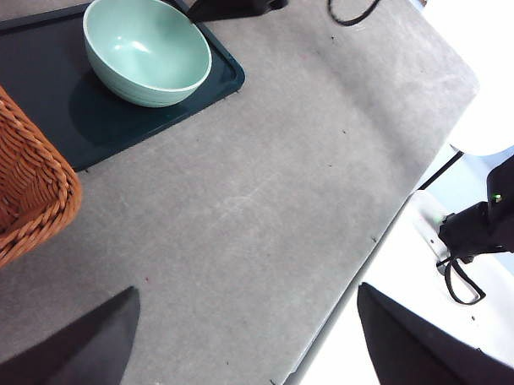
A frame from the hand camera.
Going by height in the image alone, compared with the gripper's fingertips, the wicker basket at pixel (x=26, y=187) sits higher.
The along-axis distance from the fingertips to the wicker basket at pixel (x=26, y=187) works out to 16 cm.
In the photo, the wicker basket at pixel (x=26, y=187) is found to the left of the gripper.
